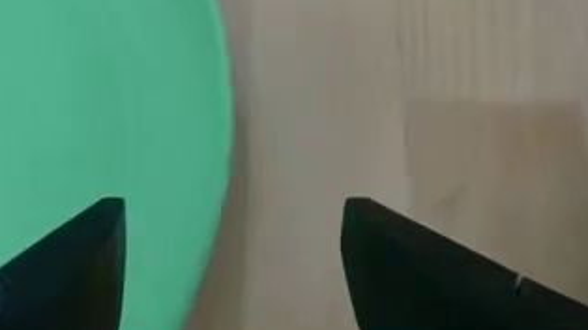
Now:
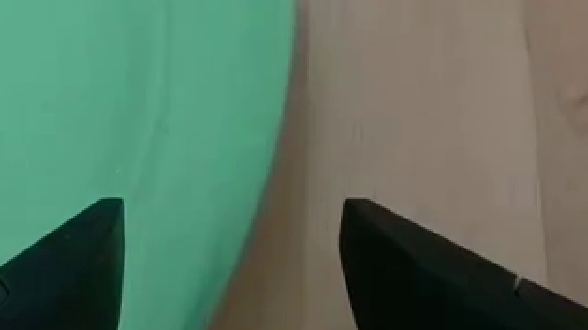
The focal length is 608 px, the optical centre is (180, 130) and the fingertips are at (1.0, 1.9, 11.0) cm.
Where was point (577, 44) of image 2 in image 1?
[444, 156]
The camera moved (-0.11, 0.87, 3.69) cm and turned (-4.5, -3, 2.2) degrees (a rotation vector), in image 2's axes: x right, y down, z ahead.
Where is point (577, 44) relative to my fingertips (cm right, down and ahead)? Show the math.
In image 1: (444, 156)
Lens distortion: small
Corrected for the turn = (444, 156) rotated by (4.5, 3, -2.2) degrees = (483, 97)
Shift in x = 483 - 577 = -94 px
Pixels from centre = 483 - 180 = 303 px
Depth = (focal length × move right - pixels from centre × move ahead) / shift = (608 × (-0.11) - 303 × 3.69) / (-94) = (-66.88 - 1118.07) / (-94) = -1184.95 / (-94) = 12.6 cm
Right of the camera = (x - centre x) × depth / focal length = (577 - 180) × 12.6 / 608 = 8.2 cm
Down from the camera = (y - centre y) × depth / focal length = (44 - 130) × 12.6 / 608 = -1.8 cm
Offset = (right, down, depth) - fingertips = (8.2, -1.8, 12.6) - (1.0, 1.9, 11.0) = (7.2, -3.7, 1.6) cm
Between the fingers? no
